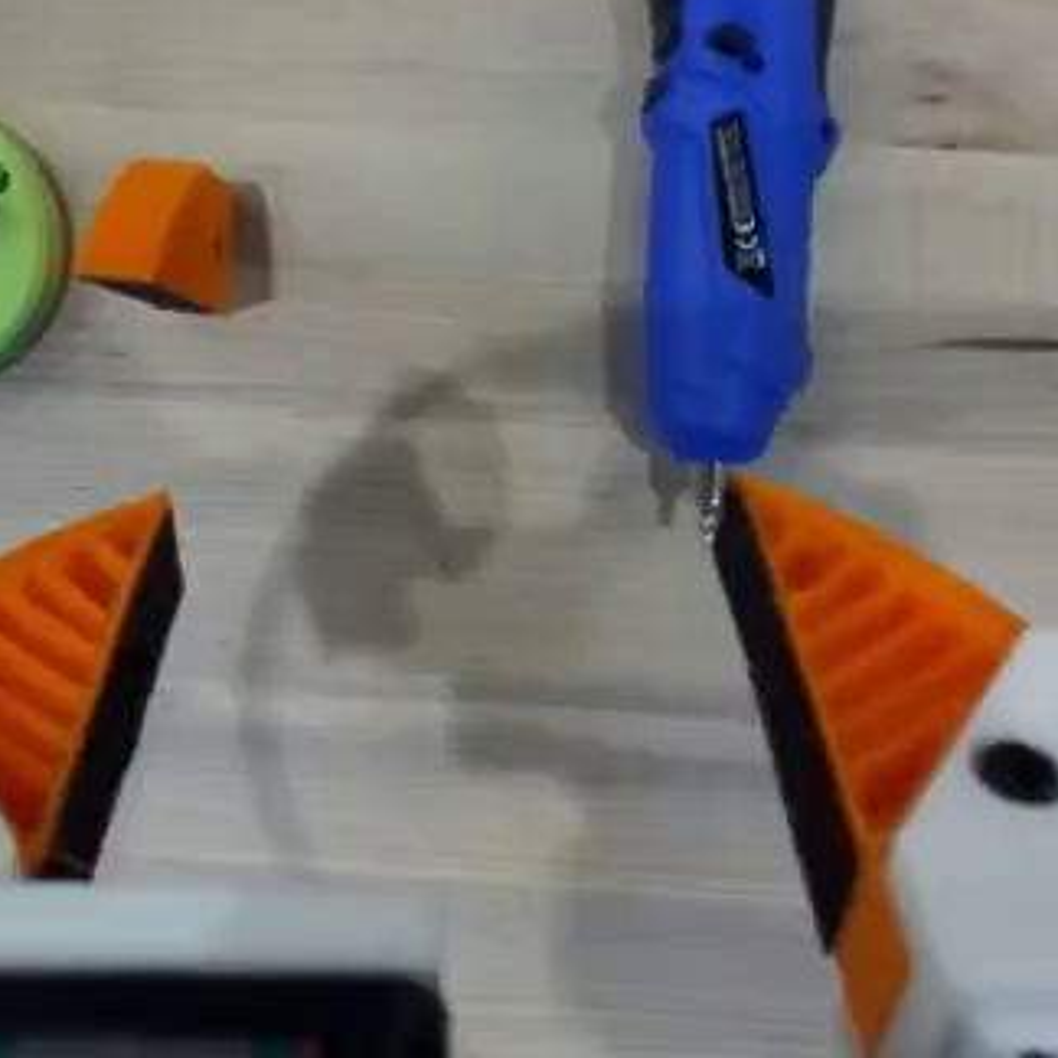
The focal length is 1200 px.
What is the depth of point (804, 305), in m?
0.336
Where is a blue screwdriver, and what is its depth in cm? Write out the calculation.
Pixel: (739, 125)
Edges: (651, 210), (811, 210)
Size in the image = 811 - 651 = 160 px
Physical size ≈ 4.4 cm
Depth = focal length · physical size / size in the image = 1200 · 4.4 / 160 = 33.0 cm
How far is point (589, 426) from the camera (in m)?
0.372
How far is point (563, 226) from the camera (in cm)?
37.0
